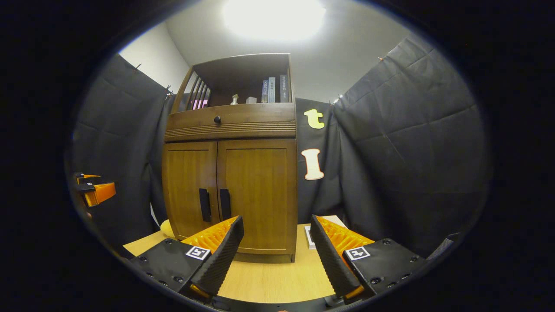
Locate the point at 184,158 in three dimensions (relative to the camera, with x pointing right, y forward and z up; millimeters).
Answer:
(-364, 448, 1)

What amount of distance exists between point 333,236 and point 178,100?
2.599 feet

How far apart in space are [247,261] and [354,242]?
25.03 inches

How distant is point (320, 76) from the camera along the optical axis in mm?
1386

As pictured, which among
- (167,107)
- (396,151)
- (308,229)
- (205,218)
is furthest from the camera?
(167,107)

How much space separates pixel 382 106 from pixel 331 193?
91.8 centimetres

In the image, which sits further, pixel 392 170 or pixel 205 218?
pixel 392 170

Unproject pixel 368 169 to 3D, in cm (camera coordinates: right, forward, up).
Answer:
(65.3, 87.1, -8.9)

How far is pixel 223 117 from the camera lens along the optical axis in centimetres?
46.8

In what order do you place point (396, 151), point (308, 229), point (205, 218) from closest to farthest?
point (205, 218), point (396, 151), point (308, 229)

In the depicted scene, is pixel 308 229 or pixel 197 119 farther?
pixel 308 229

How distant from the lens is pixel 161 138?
1.01 m

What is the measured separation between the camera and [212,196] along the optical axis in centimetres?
44.0

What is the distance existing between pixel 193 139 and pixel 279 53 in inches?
26.63

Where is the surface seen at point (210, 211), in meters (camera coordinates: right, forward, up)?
(-0.248, 0.431, -0.218)

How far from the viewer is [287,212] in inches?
17.42

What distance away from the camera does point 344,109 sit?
1186 mm

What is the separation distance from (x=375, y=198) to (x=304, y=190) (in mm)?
603

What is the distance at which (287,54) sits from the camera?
0.56 m

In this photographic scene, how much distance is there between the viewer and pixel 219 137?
45.6cm

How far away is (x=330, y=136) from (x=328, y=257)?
4.416ft

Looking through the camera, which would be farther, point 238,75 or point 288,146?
point 238,75

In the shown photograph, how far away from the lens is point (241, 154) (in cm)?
45.7
